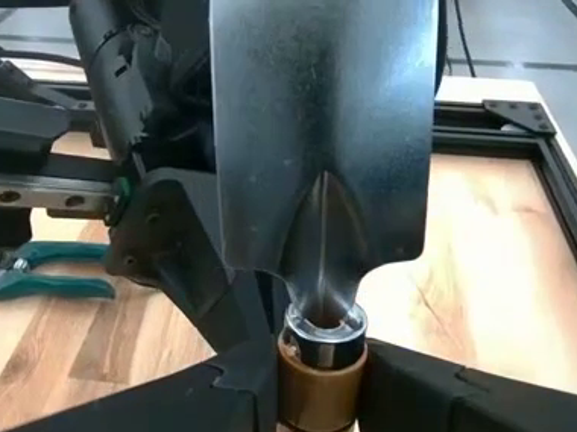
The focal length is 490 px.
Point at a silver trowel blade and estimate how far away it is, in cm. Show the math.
Pixel: (322, 61)
Edges: (217, 163), (428, 163)
Apparent size = 428 - 217 = 211 px
Physical size ≈ 4.1 cm
Depth = focal length · physical size / apparent size = 490 · 4.1 / 211 = 9.5 cm
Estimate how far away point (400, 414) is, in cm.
8.0
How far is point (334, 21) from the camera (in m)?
0.087
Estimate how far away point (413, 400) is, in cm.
7.5
